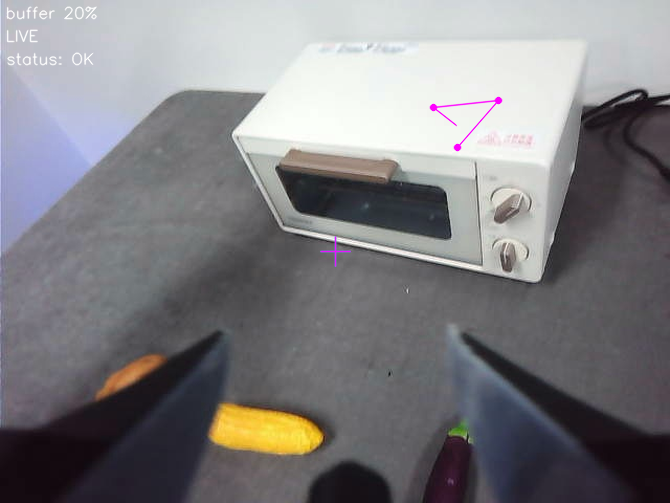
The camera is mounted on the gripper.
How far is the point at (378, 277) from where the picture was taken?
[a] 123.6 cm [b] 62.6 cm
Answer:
b
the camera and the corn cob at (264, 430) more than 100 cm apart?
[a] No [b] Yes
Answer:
a
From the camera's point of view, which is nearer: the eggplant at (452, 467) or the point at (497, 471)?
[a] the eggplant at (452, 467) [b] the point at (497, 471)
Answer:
b
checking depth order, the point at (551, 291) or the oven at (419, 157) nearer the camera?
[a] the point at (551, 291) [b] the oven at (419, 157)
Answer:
b
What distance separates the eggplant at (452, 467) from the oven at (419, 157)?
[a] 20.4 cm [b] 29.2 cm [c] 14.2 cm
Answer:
b
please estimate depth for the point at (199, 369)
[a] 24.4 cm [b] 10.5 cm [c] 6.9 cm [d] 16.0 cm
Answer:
b
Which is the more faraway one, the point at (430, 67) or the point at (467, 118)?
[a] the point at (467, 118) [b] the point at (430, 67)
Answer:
b
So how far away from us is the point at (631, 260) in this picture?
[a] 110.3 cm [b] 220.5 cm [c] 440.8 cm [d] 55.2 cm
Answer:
d
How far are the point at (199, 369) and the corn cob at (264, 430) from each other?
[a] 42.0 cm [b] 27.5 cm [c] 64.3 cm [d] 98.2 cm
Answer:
a
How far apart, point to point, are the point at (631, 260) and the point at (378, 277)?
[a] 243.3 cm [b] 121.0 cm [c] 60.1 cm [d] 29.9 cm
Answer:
d
